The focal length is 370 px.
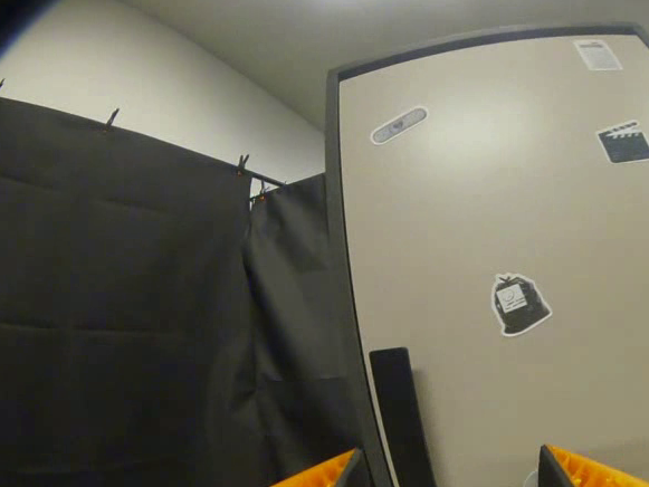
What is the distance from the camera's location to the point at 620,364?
0.581ft

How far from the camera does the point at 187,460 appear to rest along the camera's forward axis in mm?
761

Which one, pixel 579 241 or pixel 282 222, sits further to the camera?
pixel 282 222

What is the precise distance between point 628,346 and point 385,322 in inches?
7.39

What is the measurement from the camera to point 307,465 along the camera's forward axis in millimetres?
826

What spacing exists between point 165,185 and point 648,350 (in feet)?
4.331

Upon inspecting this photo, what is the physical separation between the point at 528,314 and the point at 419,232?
0.373 ft

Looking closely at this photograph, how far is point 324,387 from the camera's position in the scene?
3.011 feet

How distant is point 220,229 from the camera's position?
1316mm

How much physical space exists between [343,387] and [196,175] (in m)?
0.998

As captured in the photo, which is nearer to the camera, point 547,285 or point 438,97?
point 547,285

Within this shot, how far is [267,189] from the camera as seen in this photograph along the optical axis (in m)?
1.676

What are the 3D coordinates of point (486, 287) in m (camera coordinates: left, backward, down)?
(-0.117, -0.246, 0.036)

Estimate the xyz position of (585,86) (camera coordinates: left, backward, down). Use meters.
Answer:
(-0.220, -0.252, -0.186)

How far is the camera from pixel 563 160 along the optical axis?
0.244 m

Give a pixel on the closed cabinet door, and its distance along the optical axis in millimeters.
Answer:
(557, 327), 210 millimeters

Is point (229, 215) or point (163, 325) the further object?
point (229, 215)

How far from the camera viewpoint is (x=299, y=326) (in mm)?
1055
